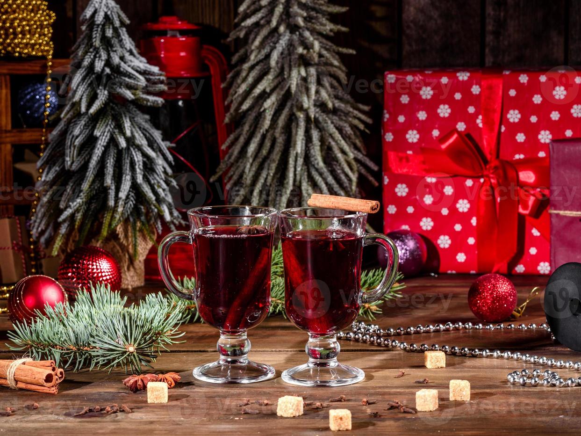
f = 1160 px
Q: At what distance from the camera does the fir sprig at (101, 331) appear?
[A] 5 feet [B] 3 feet
A: [B] 3 feet
Q: How far away from the viewer does the glass mug of mulled wine at (326, 286) sit?
[A] 4 feet [B] 2 feet [C] 1 foot [D] 3 feet
A: [D] 3 feet
Q: Please tell me the depth of the red gift box with snowflakes at (477, 162) as seen from the camera.
[A] 6 feet [B] 4 feet [C] 2 feet [D] 3 feet
A: [B] 4 feet
Q: What is the distance between the camera and the red lantern at (188, 117)?
[A] 2 feet [B] 3 feet [C] 4 feet
A: [C] 4 feet
Q: What's the range from the camera to the red satin ribbon bow at (495, 185)?
[A] 4 feet [B] 3 feet [C] 2 feet
A: [A] 4 feet
Q: Looking at this photo, what's the depth of the point at (447, 99)?
[A] 4 feet [B] 7 feet
A: [A] 4 feet
Q: Work out how far the point at (320, 95) is from the camera's viewpoint. No need to be exact.
A: 4 feet
